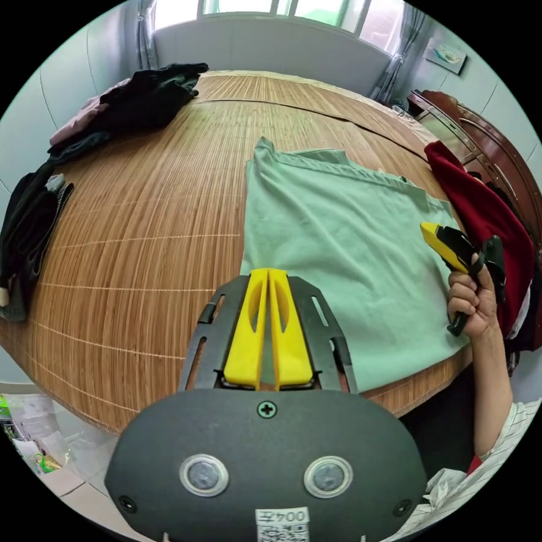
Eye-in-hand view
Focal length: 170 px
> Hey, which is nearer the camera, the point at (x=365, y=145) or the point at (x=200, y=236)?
point at (x=200, y=236)
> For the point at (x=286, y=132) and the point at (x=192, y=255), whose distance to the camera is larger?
point at (x=286, y=132)
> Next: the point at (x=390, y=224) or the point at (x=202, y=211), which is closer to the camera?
point at (x=202, y=211)
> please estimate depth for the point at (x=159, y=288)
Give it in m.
0.191
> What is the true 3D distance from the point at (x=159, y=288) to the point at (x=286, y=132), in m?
0.458
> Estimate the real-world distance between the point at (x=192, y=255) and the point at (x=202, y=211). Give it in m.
0.075
